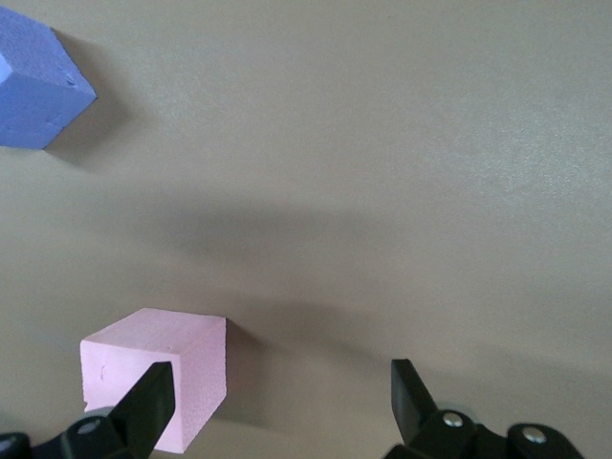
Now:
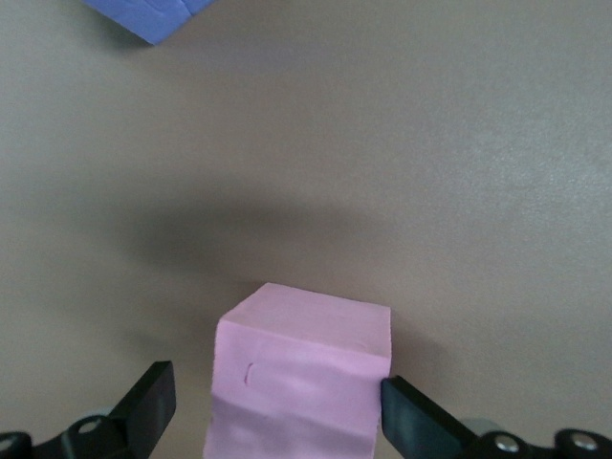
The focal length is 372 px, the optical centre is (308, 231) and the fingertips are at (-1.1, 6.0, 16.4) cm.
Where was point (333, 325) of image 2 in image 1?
[163, 336]
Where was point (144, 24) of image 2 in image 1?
[25, 141]
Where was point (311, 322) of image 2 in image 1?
[148, 335]
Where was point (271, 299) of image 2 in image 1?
[133, 321]
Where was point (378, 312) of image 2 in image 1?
[212, 322]
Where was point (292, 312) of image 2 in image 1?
[141, 329]
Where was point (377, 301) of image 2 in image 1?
[218, 314]
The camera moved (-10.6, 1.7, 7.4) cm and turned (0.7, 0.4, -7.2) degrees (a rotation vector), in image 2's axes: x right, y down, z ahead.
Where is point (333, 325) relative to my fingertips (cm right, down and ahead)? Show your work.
Same point in image 1: (163, 336)
Lens distortion: small
Without the rotation = (163, 336) rotated by (-0.7, -0.4, 7.2) degrees = (147, 322)
Parallax in x = 147 − 333 = -186 px
Pixels from centre = 147 − 308 = -161 px
Depth = (focal length × move right − pixels from centre × move ahead) ÷ parallax = (372 × (-10.6) − (-161) × 7.4) ÷ (-186) = (-3943.2 − (-1191.4)) ÷ (-186) = -2751.8 ÷ (-186) = 14.8 cm
Right of the camera = (x − centre x) × depth ÷ focal length = (333 − 308) × 14.8 ÷ 372 = 1.0 cm
Down from the camera = (y − centre y) × depth ÷ focal length = (325 − 231) × 14.8 ÷ 372 = 3.7 cm
From the fingertips = (right, down, depth) − fingertips = (1.0, 3.7, 14.8) − (-1.1, 6.0, 16.4) = (2.1, -2.3, -1.6) cm
Between the fingers? no
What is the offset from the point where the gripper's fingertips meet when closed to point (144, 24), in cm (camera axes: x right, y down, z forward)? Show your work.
Same point in image 1: (25, 141)
Lens distortion: small
Without the rotation = (25, 141) rotated by (-0.7, -0.4, 7.2) degrees = (35, 110)
Parallax in x = 35 − 144 = -109 px
Pixels from centre = 35 − 308 = -273 px
Depth = (focal length × move right − pixels from centre × move ahead) ÷ parallax = (372 × (-10.6) − (-273) × 7.4) ÷ (-109) = (-3943.2 − (-2020.2)) ÷ (-109) = -1923 ÷ (-109) = 17.6 cm
Right of the camera ≈ -7.9 cm
Down from the camera ≈ -9.9 cm
From the fingertips = (right, down, depth) − fingertips = (-7.9, -9.9, 17.6) − (-1.1, 6.0, 16.4) = (-6.8, -15.9, 1.2) cm
Between the fingers? no
